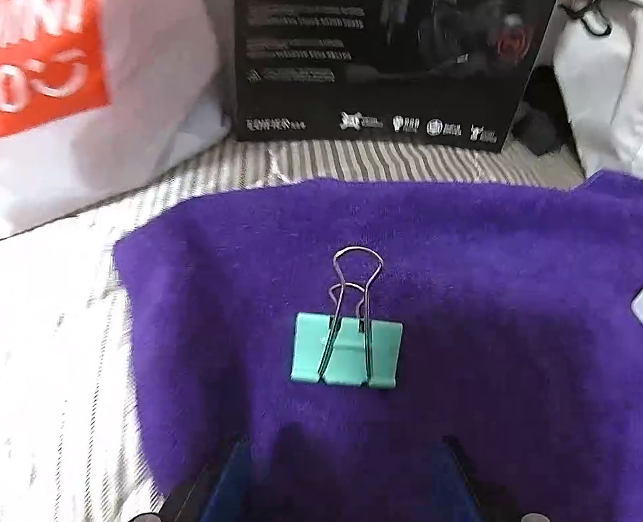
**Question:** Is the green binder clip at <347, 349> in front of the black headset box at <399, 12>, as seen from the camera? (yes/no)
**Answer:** yes

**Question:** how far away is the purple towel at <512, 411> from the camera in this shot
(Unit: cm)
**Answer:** about 15.2cm

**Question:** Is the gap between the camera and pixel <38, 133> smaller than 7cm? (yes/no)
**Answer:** no

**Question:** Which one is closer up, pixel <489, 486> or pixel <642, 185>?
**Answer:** pixel <489, 486>

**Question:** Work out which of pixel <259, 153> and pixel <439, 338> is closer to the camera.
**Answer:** pixel <439, 338>

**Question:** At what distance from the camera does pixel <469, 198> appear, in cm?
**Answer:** about 20.4cm

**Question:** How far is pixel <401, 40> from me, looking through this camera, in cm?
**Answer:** about 23.7cm

